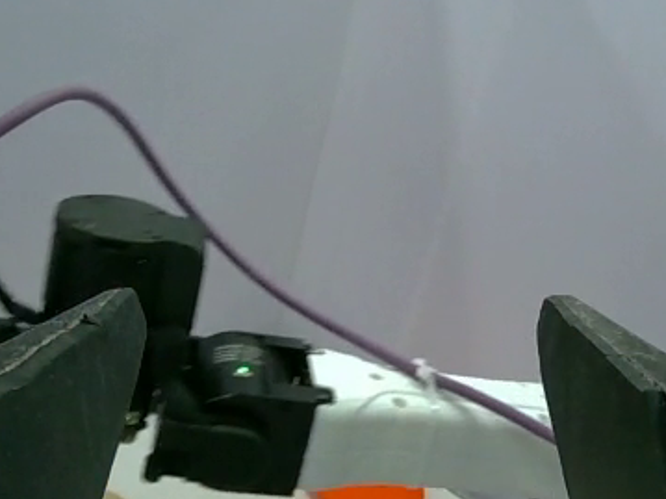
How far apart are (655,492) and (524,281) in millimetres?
879

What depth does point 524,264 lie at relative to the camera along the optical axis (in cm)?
93.9

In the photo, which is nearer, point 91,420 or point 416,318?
point 91,420

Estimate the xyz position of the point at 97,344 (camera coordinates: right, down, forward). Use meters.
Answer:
(-0.041, 0.017, 0.131)

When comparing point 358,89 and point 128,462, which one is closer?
point 128,462

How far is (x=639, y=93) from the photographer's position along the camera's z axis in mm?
814

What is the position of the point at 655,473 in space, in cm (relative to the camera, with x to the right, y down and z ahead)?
(4.0, 2.8, 8.8)

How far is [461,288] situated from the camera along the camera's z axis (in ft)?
3.306

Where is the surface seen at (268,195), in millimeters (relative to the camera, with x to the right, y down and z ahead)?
(-97, -82, 1108)

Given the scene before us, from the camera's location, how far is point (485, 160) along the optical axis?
0.959 meters

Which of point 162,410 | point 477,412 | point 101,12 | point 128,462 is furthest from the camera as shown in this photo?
point 128,462

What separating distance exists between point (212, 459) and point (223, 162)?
71.0cm

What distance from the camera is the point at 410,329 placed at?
3.518ft

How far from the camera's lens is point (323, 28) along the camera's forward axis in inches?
41.38

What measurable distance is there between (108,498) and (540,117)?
675 mm

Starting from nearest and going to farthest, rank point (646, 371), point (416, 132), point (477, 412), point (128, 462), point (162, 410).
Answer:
point (646, 371) → point (162, 410) → point (477, 412) → point (128, 462) → point (416, 132)

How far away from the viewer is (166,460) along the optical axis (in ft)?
1.147

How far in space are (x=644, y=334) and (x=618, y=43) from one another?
13.44 inches

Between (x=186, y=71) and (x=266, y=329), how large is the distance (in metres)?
0.488

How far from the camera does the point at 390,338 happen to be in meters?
1.098

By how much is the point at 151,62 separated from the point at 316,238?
0.416 m

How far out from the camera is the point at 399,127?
1.046 metres
